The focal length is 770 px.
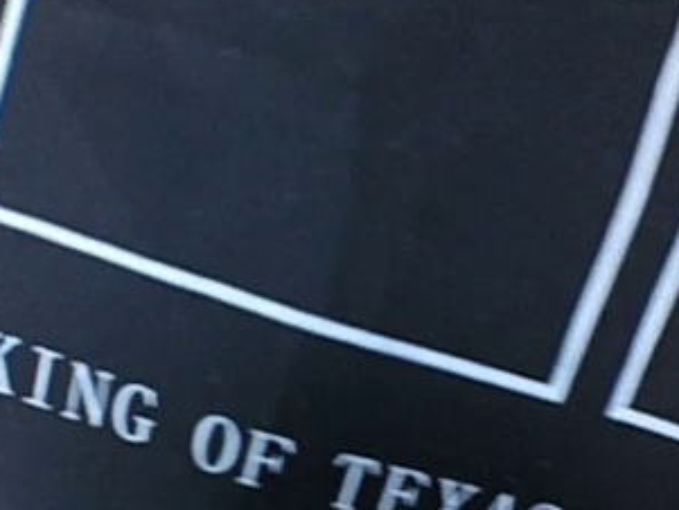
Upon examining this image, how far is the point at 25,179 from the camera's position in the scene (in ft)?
0.26

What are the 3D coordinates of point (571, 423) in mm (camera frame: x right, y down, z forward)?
(25, 18, 80)

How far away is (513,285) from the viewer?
0.08m

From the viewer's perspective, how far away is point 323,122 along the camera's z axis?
7.6 cm

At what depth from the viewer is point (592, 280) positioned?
0.08 metres

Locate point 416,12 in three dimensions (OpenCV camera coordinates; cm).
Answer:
(0.7, -2.4, 7.4)

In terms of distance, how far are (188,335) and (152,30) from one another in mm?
32

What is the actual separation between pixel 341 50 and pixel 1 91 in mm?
37

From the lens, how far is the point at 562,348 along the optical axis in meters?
0.08

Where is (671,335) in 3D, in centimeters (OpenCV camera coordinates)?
(3.6, 0.8, 7.7)

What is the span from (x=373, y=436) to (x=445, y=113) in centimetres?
3.5

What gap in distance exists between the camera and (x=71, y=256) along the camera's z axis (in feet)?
0.26

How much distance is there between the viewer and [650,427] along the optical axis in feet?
0.26

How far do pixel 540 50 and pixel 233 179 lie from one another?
0.110ft

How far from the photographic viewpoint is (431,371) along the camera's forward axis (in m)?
0.08

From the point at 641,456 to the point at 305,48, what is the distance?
0.188ft

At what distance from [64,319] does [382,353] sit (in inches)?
1.38

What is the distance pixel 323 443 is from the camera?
0.266 ft
